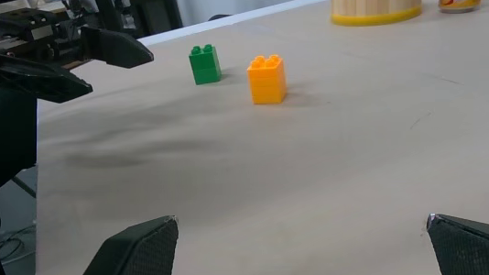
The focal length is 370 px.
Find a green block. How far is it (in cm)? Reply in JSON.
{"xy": [203, 59], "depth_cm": 44.1}
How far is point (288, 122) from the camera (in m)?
0.326
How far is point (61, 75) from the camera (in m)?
0.233
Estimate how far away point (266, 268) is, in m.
0.184
